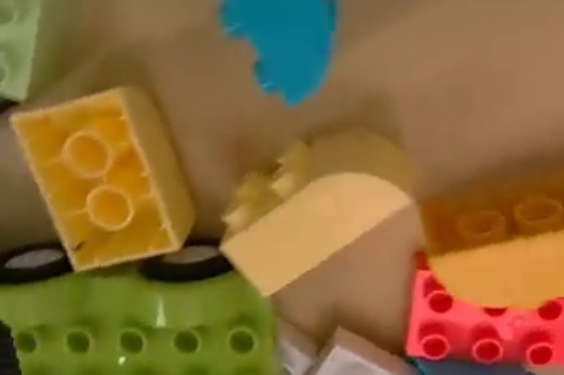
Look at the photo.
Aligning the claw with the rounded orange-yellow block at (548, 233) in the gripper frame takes 5.6 cm to the right and 2.6 cm down.
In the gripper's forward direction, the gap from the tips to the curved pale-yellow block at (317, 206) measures 6.7 cm.
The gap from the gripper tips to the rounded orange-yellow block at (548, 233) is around 9.0 cm.
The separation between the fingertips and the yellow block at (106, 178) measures 10.4 cm.
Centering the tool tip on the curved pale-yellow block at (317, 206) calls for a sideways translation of 0.3 cm to the left.
